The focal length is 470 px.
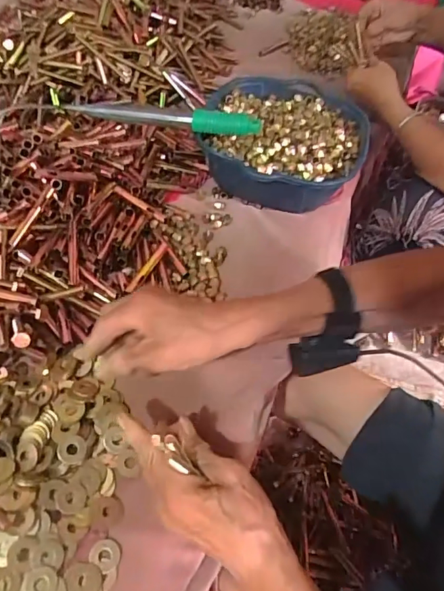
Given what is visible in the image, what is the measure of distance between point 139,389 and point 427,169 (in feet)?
1.651

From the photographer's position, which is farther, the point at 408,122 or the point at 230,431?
the point at 408,122

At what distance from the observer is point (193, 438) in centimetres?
40.3

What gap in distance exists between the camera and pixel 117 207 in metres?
0.594

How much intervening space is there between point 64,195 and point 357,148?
383 millimetres

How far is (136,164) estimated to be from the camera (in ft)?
2.161

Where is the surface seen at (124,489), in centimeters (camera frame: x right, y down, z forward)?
(-8.6, 17.3, 41.9)

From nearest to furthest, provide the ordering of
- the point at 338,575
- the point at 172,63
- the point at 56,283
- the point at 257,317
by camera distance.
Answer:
1. the point at 257,317
2. the point at 56,283
3. the point at 338,575
4. the point at 172,63

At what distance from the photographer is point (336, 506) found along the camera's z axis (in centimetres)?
75.7

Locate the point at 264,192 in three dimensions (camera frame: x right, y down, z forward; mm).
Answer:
(55, -131, 600)

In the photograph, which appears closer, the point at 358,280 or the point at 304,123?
the point at 358,280

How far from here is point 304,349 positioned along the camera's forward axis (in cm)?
46.2

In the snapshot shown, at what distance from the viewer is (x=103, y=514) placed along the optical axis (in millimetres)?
404

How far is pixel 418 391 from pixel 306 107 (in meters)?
0.632

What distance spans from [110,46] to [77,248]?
421 millimetres

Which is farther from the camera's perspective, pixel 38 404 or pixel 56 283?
pixel 56 283

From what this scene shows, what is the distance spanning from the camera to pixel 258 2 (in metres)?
1.061

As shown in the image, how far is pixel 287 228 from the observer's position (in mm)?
634

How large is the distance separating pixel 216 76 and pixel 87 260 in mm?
500

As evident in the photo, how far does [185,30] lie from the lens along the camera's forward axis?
2.892ft

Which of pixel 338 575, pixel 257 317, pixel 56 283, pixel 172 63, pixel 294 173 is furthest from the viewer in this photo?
pixel 172 63

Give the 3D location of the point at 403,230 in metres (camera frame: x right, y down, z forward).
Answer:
(0.251, -0.090, 0.651)

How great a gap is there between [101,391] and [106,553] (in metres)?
0.145
